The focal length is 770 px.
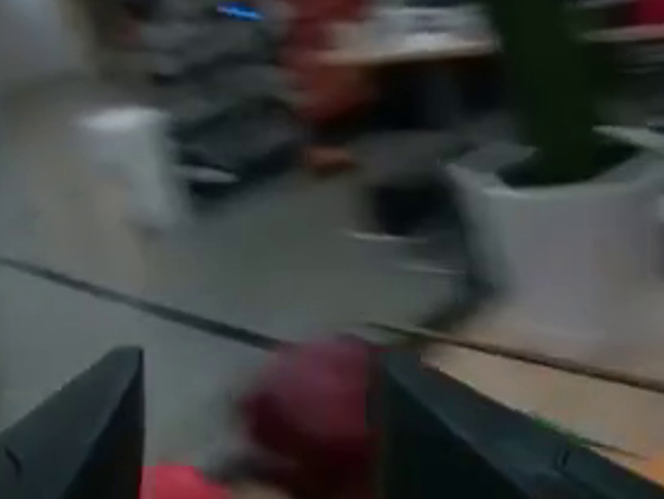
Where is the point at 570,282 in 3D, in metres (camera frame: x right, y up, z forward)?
(0.159, -0.023, 0.557)

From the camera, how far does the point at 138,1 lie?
3912 mm

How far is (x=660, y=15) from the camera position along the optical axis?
85.54 inches

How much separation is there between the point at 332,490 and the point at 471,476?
0.26m

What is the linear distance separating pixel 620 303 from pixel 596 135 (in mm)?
114

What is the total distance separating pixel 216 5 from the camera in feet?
12.77

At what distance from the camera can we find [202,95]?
3.97m

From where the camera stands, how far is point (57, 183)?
3983mm

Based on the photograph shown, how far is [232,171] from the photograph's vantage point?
4.05 metres

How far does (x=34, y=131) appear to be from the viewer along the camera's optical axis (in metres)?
3.95

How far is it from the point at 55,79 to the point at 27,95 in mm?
180

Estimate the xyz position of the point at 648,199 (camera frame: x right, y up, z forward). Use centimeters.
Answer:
(20.2, 3.2, 53.9)

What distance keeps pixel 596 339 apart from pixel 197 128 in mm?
3614

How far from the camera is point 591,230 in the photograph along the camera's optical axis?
53.9 centimetres

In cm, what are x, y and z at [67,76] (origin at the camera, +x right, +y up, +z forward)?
(-142.1, 93.1, 394.3)

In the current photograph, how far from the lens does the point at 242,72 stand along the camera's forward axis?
13.055 ft

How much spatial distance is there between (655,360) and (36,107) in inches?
154.30

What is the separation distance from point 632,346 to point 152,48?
3735 millimetres
